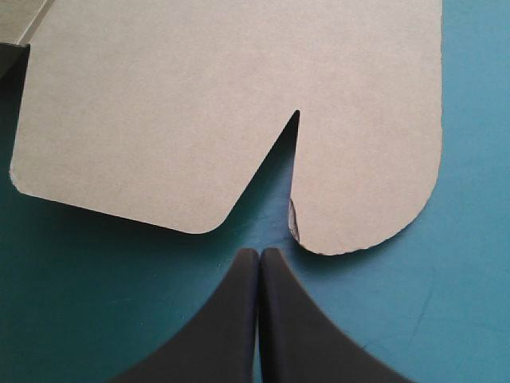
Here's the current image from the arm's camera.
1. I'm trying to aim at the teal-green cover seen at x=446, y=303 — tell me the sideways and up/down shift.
Right: 10.6 cm, down: 7.4 cm.
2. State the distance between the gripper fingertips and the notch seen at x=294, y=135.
16.8 cm.
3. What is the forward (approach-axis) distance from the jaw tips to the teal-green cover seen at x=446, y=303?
8.0 cm.
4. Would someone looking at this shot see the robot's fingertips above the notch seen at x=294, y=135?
No.
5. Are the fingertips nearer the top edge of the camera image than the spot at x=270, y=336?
Yes.
